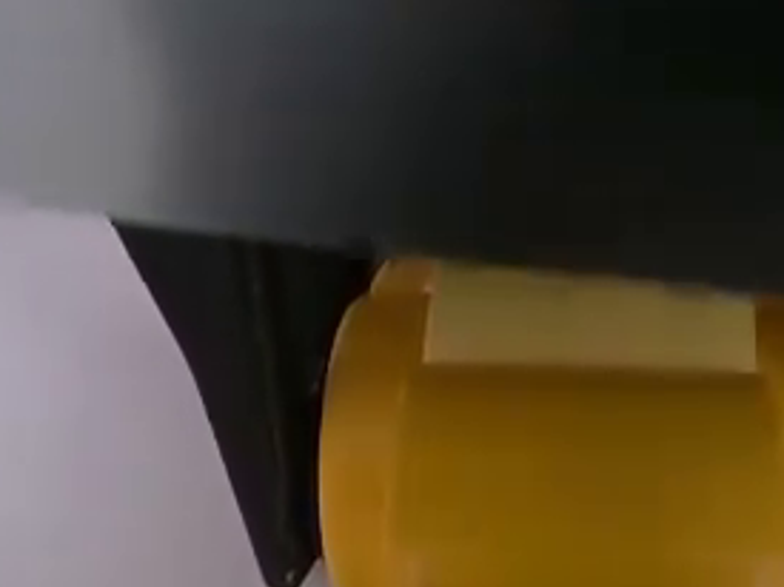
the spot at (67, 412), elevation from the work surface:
0.0 centimetres.
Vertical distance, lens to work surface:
14.3 centimetres.
